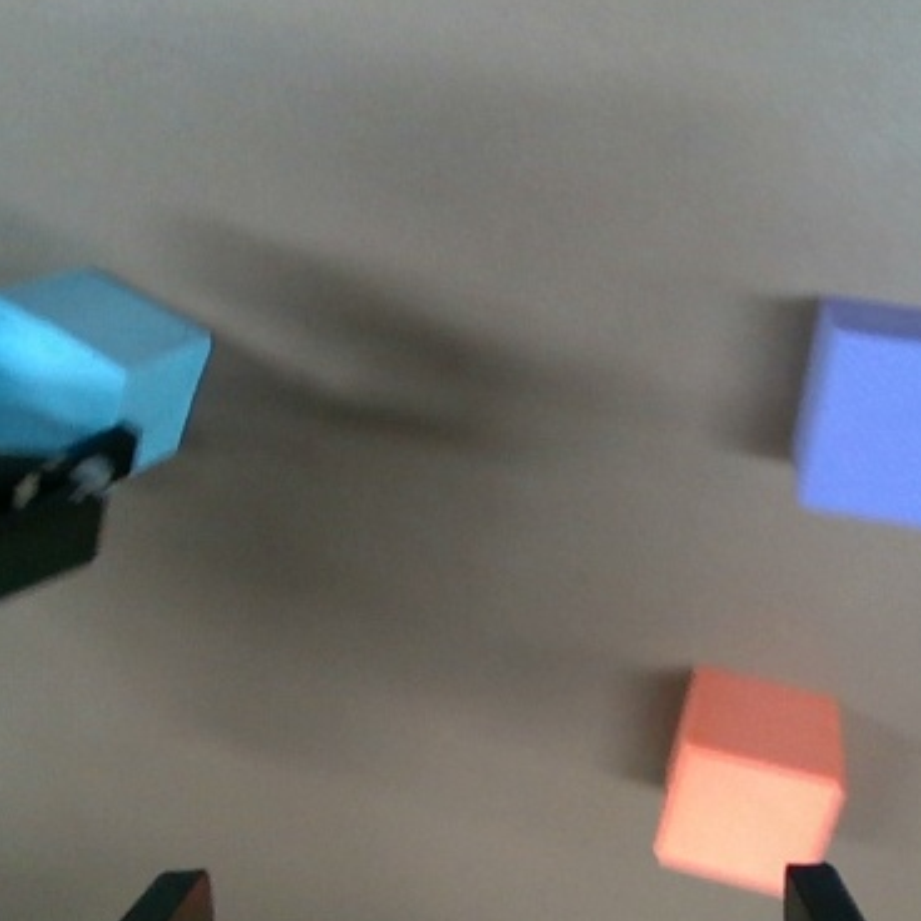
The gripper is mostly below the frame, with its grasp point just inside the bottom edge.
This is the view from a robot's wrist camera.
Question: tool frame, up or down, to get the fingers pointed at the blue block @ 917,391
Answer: Up

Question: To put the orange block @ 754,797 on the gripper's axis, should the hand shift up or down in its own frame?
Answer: Down

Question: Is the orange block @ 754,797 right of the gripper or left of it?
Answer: Right

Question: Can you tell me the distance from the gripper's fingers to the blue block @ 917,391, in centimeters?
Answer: 21.4 cm

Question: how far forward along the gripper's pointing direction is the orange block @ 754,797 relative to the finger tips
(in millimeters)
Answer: 213 mm

